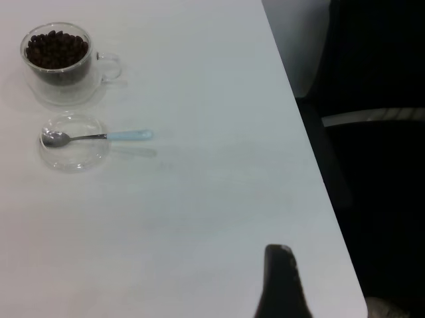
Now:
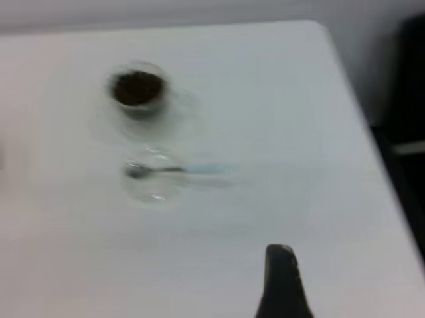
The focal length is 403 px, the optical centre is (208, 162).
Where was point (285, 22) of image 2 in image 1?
out of view
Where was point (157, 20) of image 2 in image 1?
out of view
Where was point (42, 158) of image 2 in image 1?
out of view
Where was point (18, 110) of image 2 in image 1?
out of view
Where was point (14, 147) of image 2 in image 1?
out of view
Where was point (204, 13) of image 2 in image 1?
out of view
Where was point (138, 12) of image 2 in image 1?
out of view
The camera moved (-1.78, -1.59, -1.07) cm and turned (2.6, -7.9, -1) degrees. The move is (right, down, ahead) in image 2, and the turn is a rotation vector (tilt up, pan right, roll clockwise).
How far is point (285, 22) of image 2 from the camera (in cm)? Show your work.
In image 1: out of view, so can't triangulate
Estimated depth ≈ 55.7 cm
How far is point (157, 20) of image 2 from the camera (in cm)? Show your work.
In image 1: out of view, so can't triangulate
Estimated depth ≈ 57.0 cm
